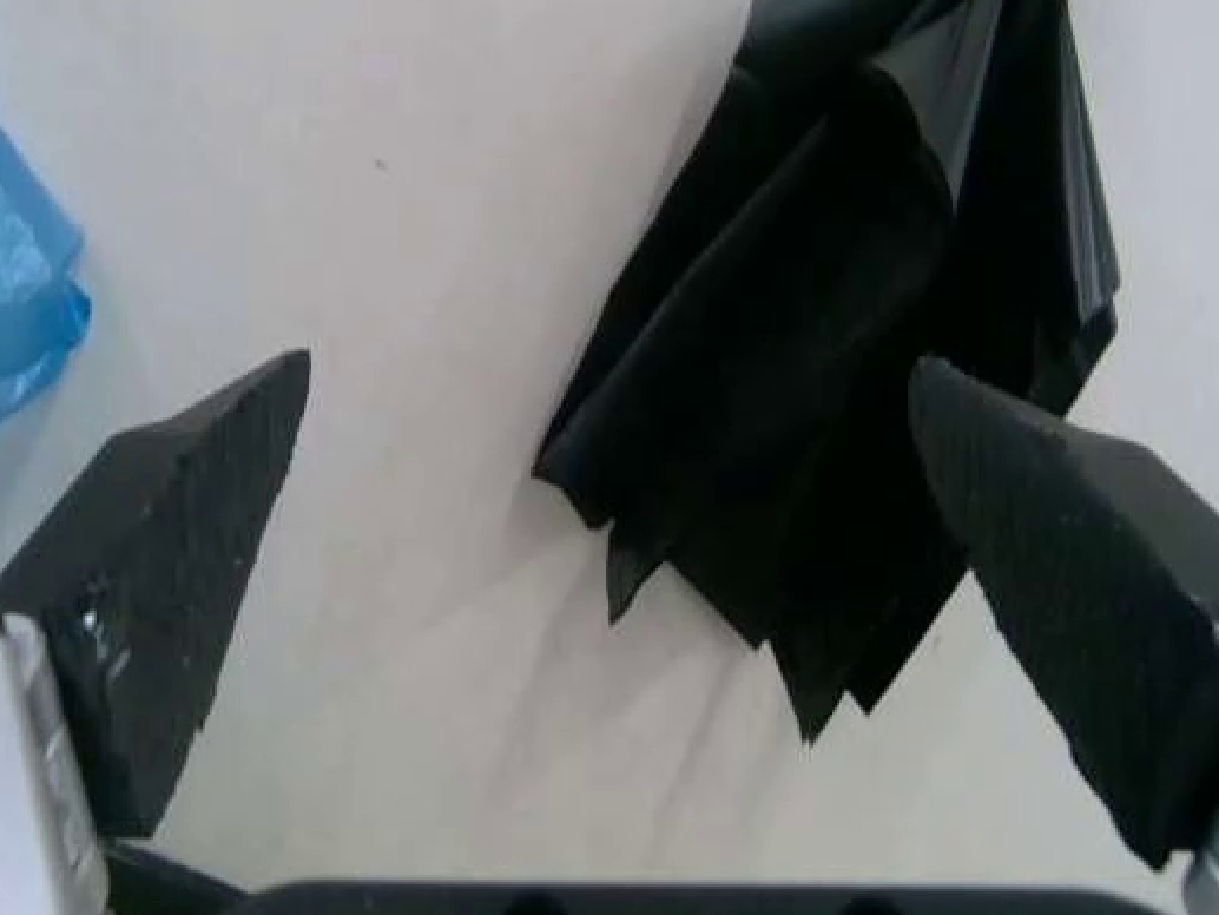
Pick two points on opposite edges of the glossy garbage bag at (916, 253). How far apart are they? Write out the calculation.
Real size ≈ 27.8 cm
Endpoints: (697, 147), (1104, 345)
Apparent size = sqrt((1104 - 697)^2 + (345 - 147)^2) = 453 px
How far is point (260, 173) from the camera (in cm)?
49.9
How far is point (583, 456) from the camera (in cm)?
52.0
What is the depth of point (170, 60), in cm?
47.8
